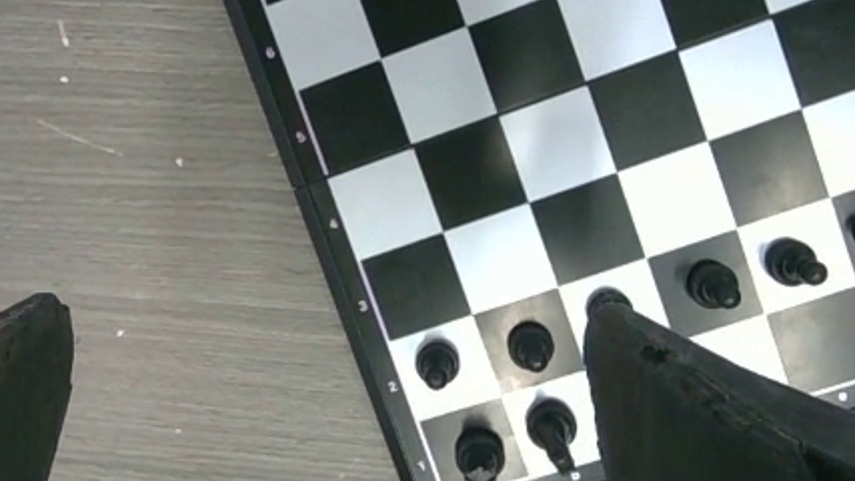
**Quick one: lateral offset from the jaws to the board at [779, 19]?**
14.8 cm right to line up with the board at [779, 19].

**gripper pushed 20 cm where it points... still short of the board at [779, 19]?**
nope

